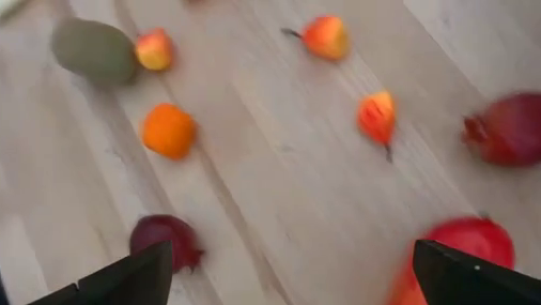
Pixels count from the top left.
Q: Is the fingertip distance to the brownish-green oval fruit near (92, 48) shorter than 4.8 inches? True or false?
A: False
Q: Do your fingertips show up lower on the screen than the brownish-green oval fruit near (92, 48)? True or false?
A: True
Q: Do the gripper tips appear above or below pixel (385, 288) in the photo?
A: Above
